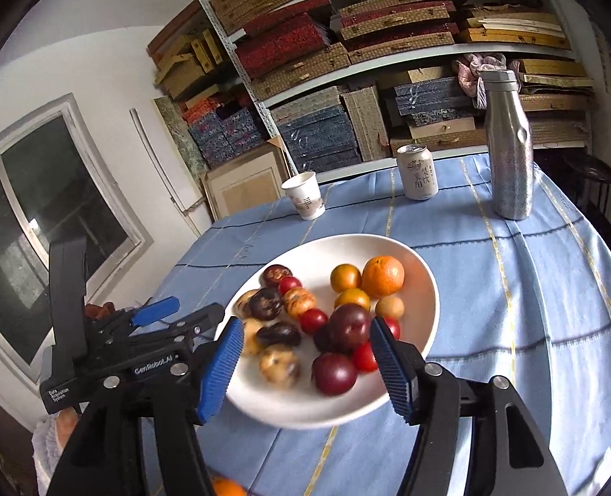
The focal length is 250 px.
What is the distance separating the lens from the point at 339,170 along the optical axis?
53.18 inches

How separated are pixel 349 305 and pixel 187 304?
36.1 centimetres

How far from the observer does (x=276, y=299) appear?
0.27m

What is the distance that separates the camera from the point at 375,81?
3.624ft

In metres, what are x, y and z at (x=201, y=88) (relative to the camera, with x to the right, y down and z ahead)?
(-0.732, -1.137, 1.379)

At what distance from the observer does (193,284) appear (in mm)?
490

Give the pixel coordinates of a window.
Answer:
(44,232)

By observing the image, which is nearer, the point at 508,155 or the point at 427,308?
the point at 427,308

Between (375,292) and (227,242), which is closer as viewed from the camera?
(375,292)

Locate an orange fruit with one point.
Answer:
[229,494]

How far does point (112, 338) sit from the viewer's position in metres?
0.13

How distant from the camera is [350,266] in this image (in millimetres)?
275

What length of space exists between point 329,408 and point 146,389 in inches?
6.43

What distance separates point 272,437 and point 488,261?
0.30 m

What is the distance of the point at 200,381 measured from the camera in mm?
71

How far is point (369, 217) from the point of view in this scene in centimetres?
42.5

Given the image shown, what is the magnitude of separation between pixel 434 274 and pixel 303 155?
1238mm

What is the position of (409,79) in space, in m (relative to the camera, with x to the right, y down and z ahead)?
(0.494, -0.816, 0.913)

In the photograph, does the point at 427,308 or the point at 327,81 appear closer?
the point at 427,308
